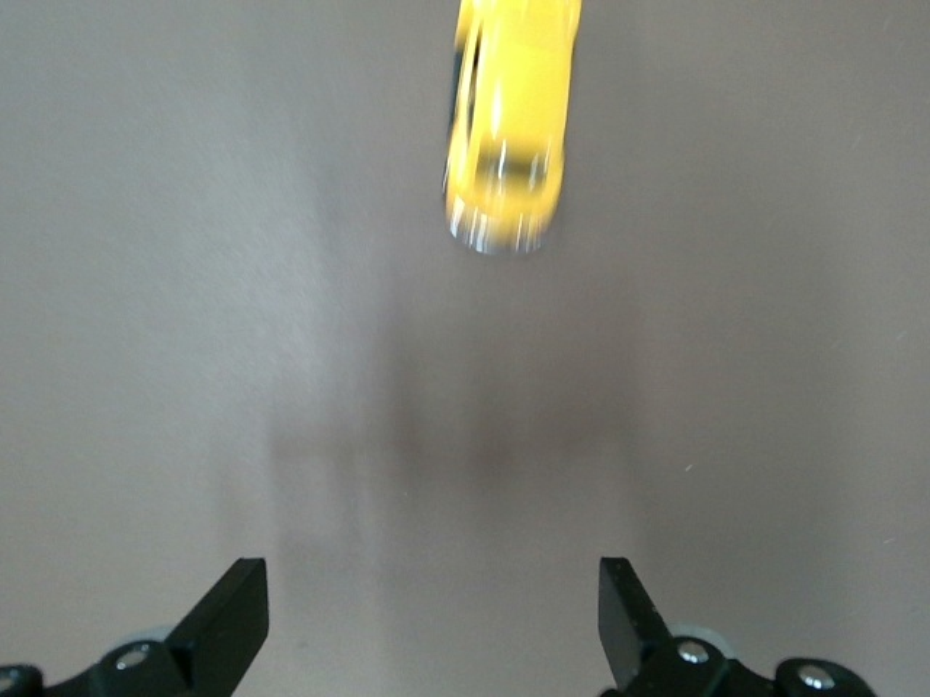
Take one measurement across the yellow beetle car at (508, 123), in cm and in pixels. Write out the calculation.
True size ≈ 4.4 cm
Opposite edges: (450, 117), (564, 130)
Apparent size = √((564 - 450)² + (130 - 117)²) = 115 px
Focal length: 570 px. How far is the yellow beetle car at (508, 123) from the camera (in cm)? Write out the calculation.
Depth = focal length · true size / apparent size = 570 · 4.4 / 115 = 21.8 cm
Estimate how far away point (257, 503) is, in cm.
23.2
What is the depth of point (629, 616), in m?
0.118
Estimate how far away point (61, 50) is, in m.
0.211
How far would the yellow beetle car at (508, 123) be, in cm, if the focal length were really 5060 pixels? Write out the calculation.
Depth = focal length · true size / apparent size = 5060 · 4.4 / 115 = 193.6 cm
